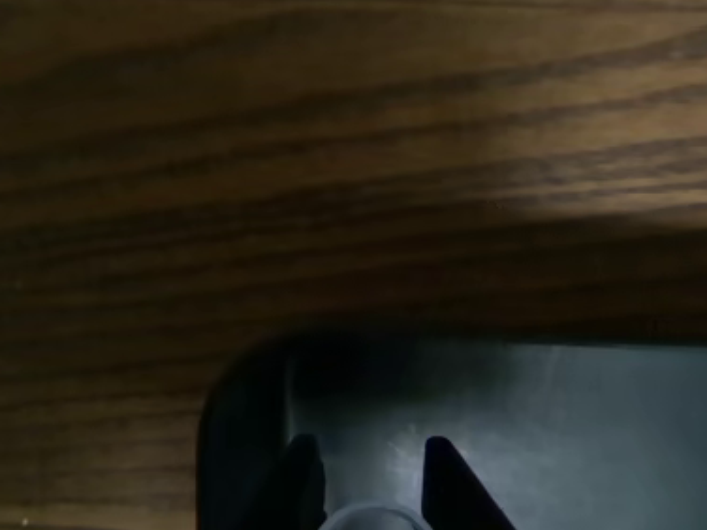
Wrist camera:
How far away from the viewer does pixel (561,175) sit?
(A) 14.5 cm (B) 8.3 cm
A
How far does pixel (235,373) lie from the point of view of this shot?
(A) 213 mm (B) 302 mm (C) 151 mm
C
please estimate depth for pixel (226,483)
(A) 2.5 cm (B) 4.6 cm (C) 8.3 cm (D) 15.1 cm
D
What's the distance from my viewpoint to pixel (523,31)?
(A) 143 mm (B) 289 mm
A
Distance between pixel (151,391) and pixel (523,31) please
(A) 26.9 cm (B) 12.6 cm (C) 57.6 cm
B
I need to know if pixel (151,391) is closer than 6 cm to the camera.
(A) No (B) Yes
A
